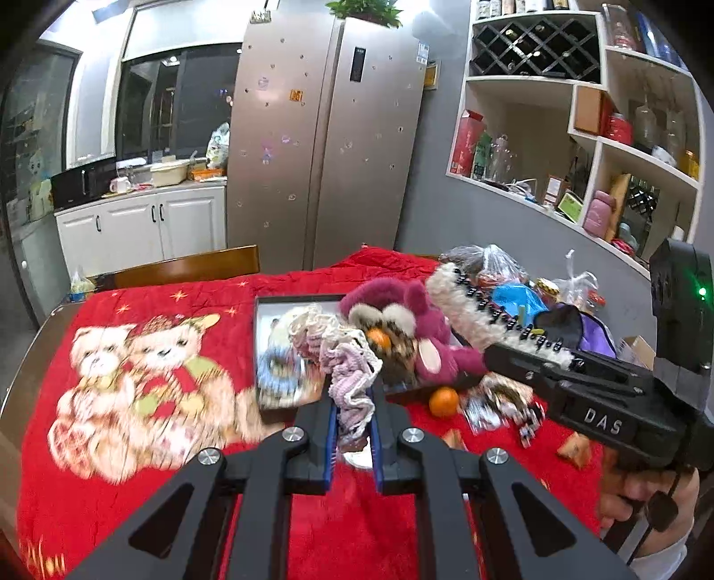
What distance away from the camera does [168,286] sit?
465mm

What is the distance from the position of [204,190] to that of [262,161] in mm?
567

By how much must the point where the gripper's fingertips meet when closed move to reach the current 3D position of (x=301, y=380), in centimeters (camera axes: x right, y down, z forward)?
(-5.5, 4.7, 16.4)

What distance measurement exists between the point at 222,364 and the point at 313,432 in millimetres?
309

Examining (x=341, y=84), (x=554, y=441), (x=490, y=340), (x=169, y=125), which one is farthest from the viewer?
(x=169, y=125)

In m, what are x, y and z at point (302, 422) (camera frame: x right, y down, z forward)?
(-0.016, 0.038, 0.084)

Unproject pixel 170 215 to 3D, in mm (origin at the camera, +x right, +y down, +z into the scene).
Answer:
(-1090, -555, 1324)

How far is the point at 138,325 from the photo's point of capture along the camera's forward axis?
358mm

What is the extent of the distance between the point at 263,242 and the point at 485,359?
4.147 ft

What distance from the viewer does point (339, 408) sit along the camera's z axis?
0.095m

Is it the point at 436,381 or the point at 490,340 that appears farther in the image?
the point at 436,381

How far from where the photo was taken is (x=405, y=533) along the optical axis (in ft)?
0.620

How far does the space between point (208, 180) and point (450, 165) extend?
1.352m

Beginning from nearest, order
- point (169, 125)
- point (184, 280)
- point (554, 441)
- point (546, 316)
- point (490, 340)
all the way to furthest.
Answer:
point (490, 340) → point (554, 441) → point (546, 316) → point (184, 280) → point (169, 125)

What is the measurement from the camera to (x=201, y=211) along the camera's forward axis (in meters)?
1.393

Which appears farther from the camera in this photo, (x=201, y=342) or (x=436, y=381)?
(x=201, y=342)

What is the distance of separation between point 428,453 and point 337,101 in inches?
51.86

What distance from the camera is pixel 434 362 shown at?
32.6 centimetres

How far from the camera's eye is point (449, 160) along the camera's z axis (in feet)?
3.524

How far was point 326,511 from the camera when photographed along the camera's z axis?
20.4 cm

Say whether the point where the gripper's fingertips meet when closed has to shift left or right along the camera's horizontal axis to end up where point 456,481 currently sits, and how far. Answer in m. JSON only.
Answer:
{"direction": "right", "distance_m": 0.026}

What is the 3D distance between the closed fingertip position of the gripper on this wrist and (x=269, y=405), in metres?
0.190

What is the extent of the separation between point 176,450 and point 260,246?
3.832 feet

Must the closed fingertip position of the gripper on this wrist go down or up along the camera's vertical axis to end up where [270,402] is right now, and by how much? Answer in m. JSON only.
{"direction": "down", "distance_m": 0.071}

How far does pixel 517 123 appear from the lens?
810mm

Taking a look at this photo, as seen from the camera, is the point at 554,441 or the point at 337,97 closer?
the point at 554,441

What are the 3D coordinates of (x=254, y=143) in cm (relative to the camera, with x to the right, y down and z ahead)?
(-41.8, -70.4, 97.5)
